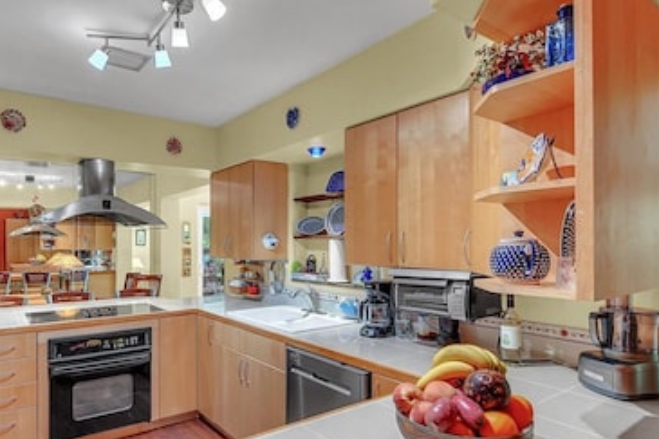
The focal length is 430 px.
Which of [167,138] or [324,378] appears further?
[167,138]

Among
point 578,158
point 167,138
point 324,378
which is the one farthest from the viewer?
point 167,138

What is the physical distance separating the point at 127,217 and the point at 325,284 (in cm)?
167

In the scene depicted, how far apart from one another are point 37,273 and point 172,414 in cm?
318

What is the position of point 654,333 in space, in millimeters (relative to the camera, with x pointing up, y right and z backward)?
(-398, 1095, -1588)

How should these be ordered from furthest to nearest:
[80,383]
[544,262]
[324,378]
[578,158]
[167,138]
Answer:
1. [167,138]
2. [80,383]
3. [324,378]
4. [544,262]
5. [578,158]

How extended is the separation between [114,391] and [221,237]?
1540mm

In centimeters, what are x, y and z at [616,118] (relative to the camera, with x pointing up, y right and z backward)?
(24, 68, -114)

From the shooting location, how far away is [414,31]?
2.31 metres

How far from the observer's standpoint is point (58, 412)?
2.51 m

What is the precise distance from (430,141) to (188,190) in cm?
377

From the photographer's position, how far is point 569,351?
1.91 meters

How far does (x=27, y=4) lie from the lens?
6.18 ft

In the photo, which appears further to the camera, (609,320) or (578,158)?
(609,320)

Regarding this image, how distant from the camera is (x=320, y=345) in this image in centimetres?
219

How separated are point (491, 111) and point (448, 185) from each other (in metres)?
0.73

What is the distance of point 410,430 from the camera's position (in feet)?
3.21

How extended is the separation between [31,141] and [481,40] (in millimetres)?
2989

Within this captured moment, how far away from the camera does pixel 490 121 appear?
1683 mm

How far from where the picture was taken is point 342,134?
2838 millimetres

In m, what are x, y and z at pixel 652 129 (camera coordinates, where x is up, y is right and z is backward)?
(0.25, 0.89, -1.32)

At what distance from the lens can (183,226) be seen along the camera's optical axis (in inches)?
253

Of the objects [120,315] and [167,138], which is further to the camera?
[167,138]
